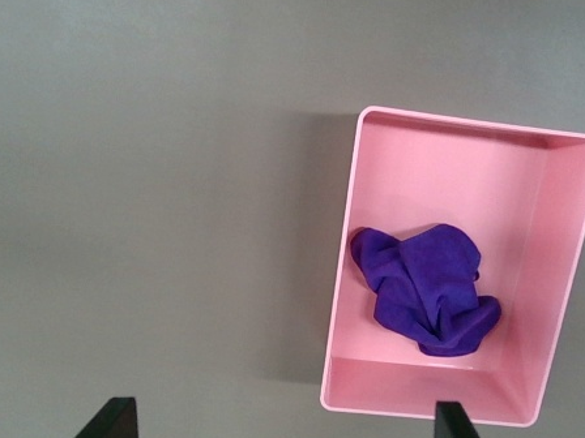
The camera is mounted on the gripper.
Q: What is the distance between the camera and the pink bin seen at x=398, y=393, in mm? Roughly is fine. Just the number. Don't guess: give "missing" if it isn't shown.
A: 573
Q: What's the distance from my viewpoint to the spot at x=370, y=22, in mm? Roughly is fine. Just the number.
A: 537
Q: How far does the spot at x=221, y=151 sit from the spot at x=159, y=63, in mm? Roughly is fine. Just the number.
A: 113
